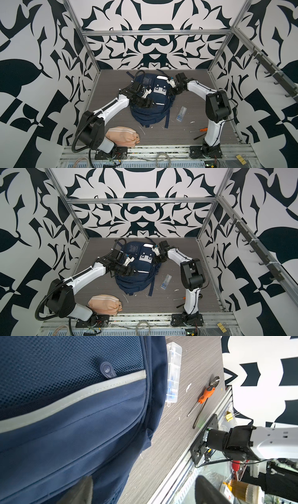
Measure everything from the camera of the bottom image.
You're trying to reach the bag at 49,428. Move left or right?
left
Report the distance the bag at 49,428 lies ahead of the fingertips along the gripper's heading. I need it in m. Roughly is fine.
0.04
